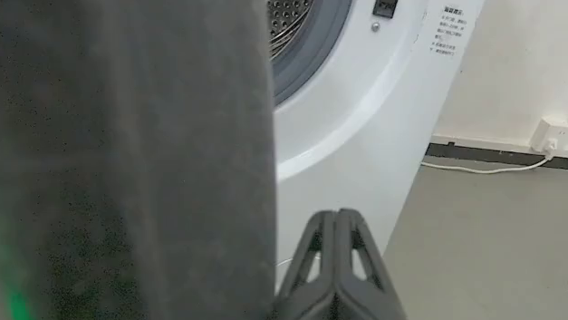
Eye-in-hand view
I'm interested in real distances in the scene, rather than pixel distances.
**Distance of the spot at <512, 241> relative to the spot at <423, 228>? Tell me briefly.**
About 8.7 in apart.

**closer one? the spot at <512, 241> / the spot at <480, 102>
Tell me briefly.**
The spot at <512, 241>, by the look of it.

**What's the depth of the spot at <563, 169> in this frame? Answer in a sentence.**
It's 49.8 in away.

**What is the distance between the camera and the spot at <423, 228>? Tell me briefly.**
36.8 in, roughly.

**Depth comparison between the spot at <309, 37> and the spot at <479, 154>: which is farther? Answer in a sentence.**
The spot at <479, 154> is farther.

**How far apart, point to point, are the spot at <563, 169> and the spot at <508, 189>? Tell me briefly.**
About 11.6 in.

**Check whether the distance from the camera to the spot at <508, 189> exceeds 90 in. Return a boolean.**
False

